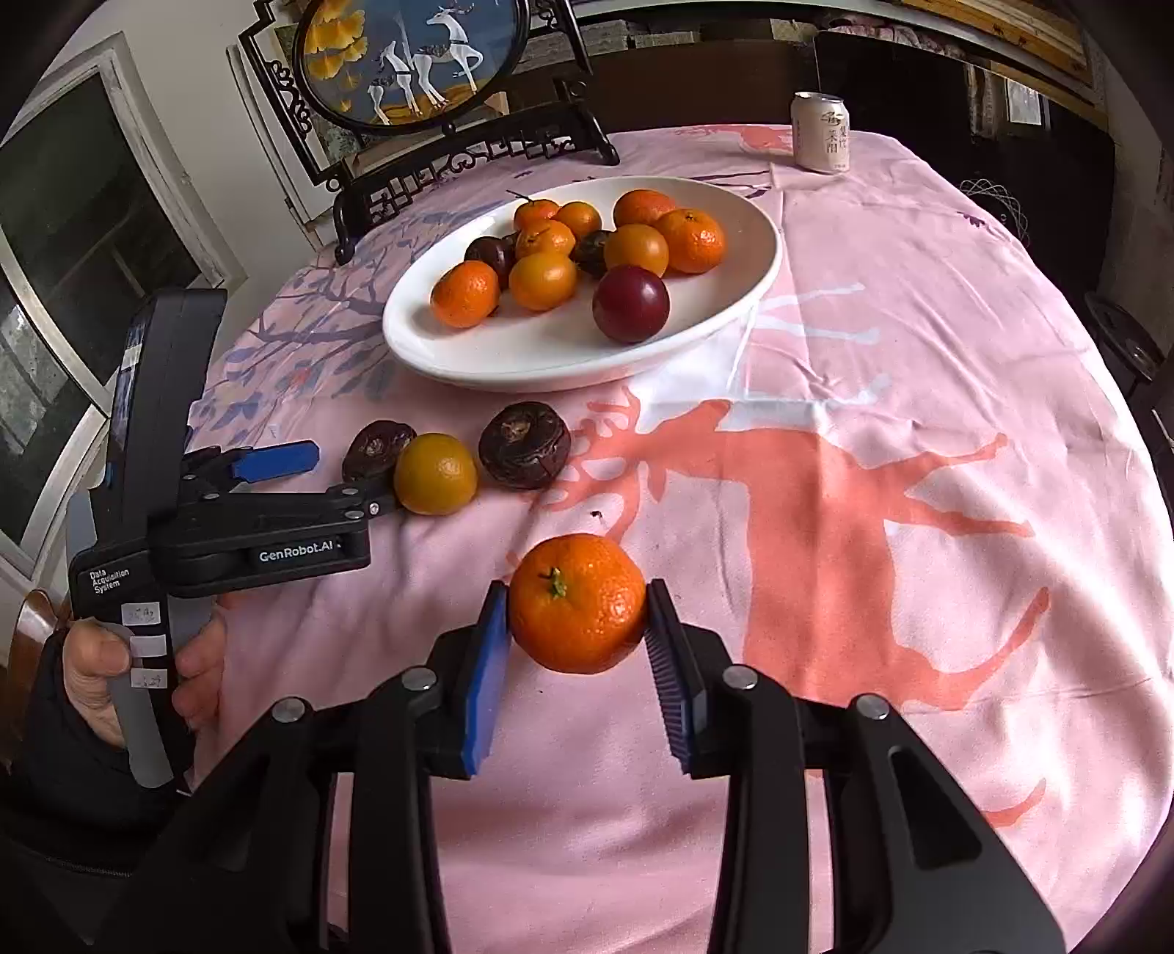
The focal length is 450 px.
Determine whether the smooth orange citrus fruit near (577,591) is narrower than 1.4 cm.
No.

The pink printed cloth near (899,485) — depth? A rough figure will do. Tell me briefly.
It's about 15 cm away.

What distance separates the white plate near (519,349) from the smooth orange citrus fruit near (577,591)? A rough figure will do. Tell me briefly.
~17 cm

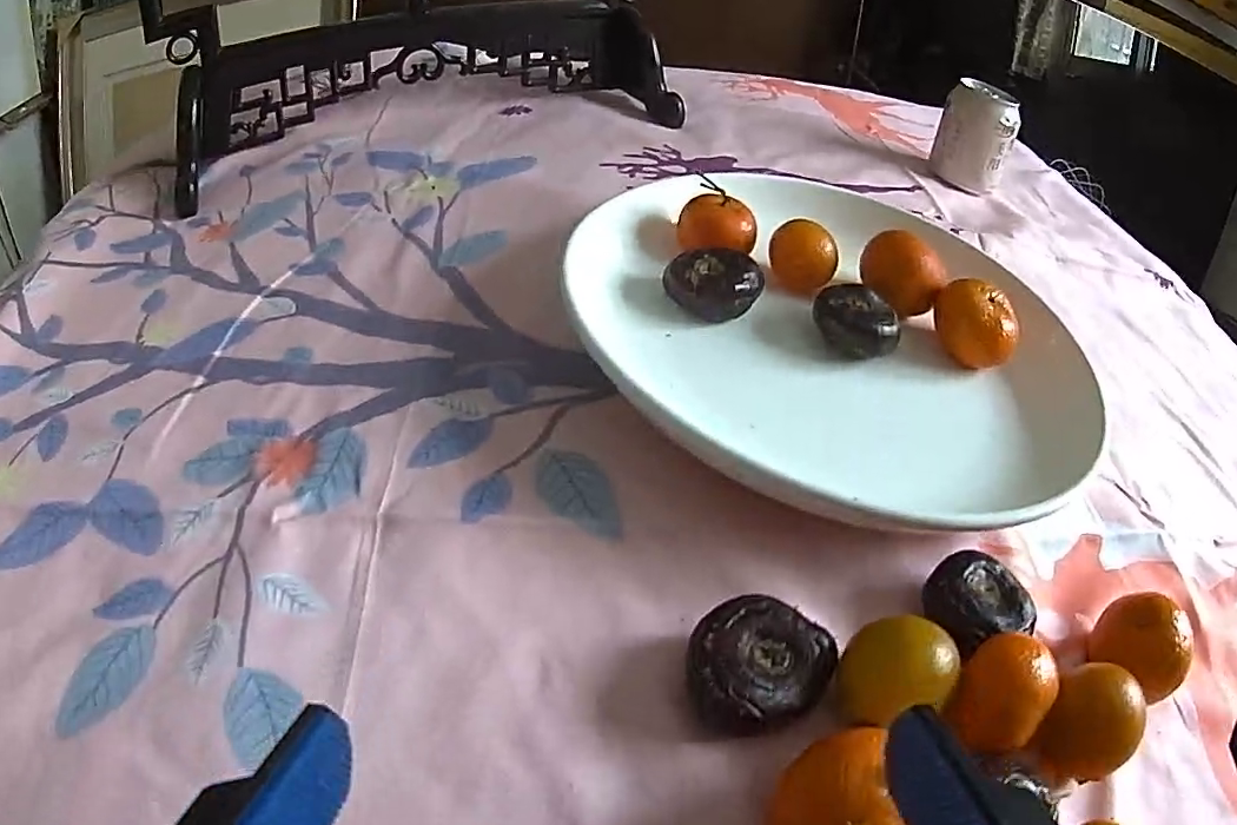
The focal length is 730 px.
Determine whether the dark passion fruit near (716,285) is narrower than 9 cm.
Yes.

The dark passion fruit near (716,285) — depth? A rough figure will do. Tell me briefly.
It's about 30 cm away.

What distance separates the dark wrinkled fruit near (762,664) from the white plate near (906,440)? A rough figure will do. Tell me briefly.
~13 cm

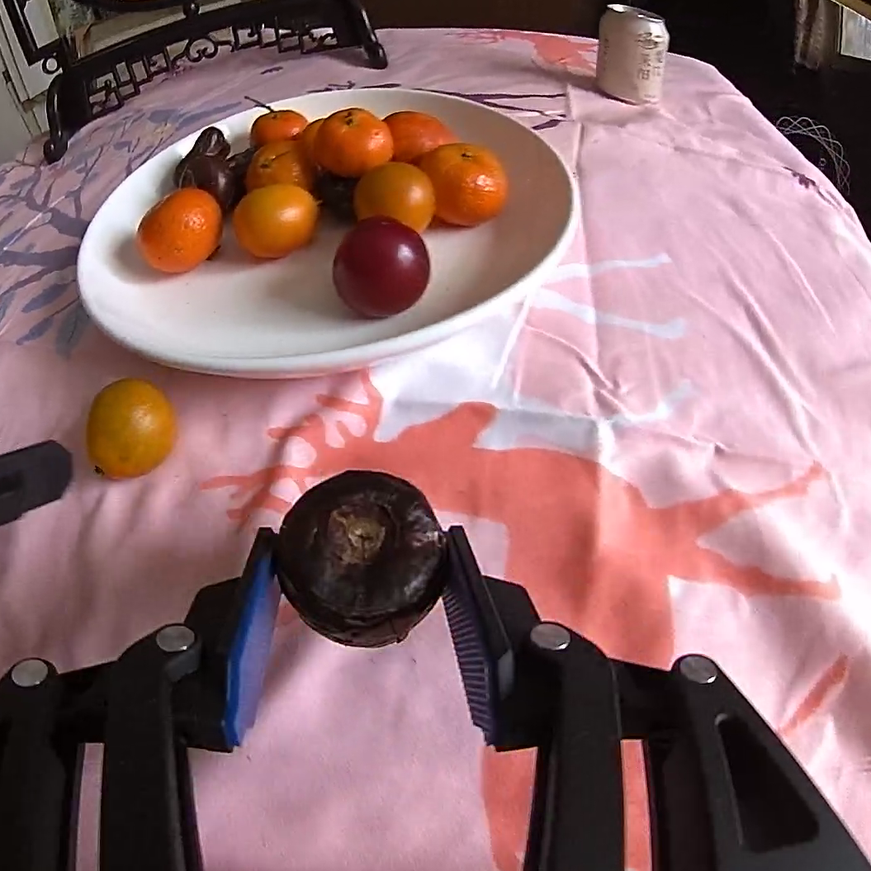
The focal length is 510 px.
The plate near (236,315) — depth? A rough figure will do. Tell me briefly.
It's about 22 cm away.

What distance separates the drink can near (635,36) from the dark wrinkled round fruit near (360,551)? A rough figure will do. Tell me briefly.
~45 cm

